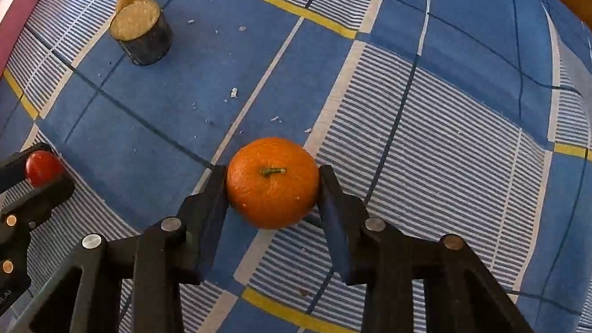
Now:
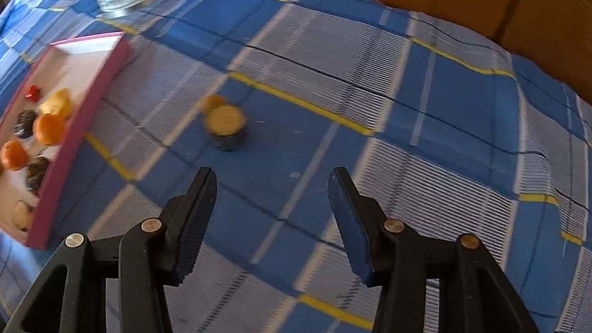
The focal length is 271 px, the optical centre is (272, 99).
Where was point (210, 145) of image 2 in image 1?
[124, 59]
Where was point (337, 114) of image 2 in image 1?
[304, 6]
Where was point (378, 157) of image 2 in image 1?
[365, 68]
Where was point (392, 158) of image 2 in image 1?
[386, 70]
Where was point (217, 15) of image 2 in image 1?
out of view
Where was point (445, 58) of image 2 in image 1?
out of view
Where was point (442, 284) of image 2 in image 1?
on the gripper
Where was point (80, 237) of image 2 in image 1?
on the gripper
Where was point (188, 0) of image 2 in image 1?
out of view
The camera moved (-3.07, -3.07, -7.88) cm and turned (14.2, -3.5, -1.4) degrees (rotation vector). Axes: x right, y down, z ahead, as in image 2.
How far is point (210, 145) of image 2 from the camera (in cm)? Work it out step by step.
Match in image 1: (124, 59)
Lens distortion: too large to triangulate
Depth: about 24.4 cm
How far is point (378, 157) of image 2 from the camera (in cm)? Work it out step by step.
Match in image 1: (365, 68)
Lens distortion: too large to triangulate
Depth: about 22.2 cm
